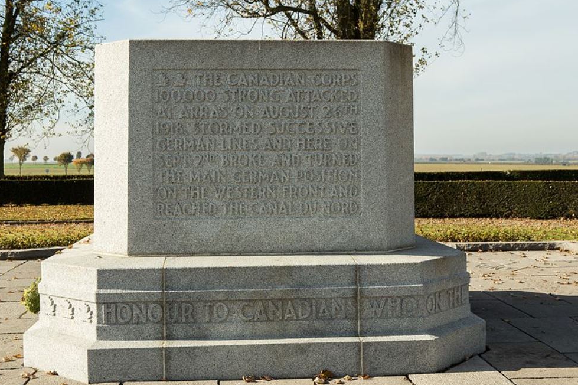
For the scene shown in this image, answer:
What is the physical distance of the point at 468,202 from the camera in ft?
58.6

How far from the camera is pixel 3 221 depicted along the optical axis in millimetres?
16418

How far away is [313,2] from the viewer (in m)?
19.2

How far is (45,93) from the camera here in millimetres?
24241

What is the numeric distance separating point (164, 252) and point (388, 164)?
2.07 metres

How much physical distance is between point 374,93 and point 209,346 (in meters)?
2.53

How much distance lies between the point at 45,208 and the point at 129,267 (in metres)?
17.5

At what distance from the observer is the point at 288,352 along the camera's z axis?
15.1ft

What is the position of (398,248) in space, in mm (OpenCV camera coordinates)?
(973, 497, 5268)

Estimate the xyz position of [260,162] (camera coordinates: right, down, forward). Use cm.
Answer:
(-24, -26, 510)

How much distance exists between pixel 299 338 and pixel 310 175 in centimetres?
138

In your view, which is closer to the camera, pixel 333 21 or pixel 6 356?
pixel 6 356

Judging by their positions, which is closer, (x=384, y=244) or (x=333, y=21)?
(x=384, y=244)

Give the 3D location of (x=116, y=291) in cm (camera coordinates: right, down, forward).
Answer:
(-133, 77, 456)

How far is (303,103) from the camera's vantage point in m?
5.11

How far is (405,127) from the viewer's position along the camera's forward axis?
5303 millimetres

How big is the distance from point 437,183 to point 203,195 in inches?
543

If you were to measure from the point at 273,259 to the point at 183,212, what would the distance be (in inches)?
34.8

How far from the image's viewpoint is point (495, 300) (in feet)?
24.1

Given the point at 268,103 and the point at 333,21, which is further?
the point at 333,21

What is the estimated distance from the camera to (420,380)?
4.52 metres
